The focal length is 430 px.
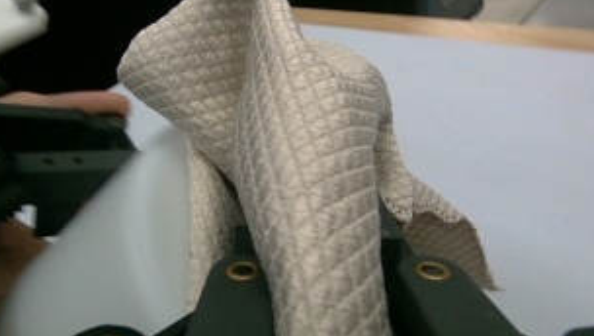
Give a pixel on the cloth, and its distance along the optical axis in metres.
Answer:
(305, 192), 0.072 metres

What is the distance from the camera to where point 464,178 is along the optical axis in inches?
10.33

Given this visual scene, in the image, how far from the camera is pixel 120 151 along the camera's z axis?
169 millimetres

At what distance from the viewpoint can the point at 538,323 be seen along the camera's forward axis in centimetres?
18.6

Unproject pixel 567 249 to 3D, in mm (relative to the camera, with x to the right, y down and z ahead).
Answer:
(133, 40, 212)

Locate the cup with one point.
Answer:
(110, 260)

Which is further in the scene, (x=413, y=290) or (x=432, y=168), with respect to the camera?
(x=432, y=168)

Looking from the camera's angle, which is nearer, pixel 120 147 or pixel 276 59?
pixel 276 59

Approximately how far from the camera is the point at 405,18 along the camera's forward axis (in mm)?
507

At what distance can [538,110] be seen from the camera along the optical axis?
0.302 m

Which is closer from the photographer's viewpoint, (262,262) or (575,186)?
(262,262)

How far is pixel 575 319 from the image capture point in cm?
18.4

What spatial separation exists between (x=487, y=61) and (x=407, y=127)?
0.113 meters

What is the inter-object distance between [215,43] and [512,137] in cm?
24.5

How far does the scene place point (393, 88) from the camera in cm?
36.2

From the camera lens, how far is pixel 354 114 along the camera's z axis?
0.285ft

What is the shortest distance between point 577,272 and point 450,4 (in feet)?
5.621

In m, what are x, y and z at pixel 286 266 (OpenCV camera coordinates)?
(-0.002, 0.016, 0.067)

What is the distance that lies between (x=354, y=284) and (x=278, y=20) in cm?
5.7
